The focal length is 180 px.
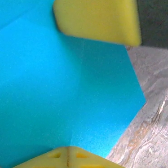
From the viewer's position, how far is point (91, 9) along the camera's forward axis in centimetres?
6.5

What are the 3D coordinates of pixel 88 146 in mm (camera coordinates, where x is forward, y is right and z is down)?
(101, 2, 36)

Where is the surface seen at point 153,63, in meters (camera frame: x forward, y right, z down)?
(0.145, 0.054, -0.015)

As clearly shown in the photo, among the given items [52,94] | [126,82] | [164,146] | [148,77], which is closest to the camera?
[52,94]

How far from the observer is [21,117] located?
2.90 inches

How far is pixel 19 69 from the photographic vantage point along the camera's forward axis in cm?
7.2

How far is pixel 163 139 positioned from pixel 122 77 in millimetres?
88

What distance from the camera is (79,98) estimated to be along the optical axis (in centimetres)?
9.5

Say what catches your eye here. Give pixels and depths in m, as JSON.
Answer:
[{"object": "paper", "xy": [30, 73], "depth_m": 0.075}]

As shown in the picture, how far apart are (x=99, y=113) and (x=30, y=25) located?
6.2cm

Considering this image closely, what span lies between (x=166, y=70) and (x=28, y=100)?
12.8cm

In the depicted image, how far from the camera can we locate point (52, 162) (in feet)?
0.233

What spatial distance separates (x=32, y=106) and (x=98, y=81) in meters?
0.042

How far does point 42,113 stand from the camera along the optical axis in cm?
8.0

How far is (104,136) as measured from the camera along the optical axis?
0.361 feet

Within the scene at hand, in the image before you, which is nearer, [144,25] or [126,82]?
[144,25]

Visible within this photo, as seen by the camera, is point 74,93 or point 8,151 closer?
point 8,151

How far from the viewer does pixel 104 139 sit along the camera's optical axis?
0.110 meters
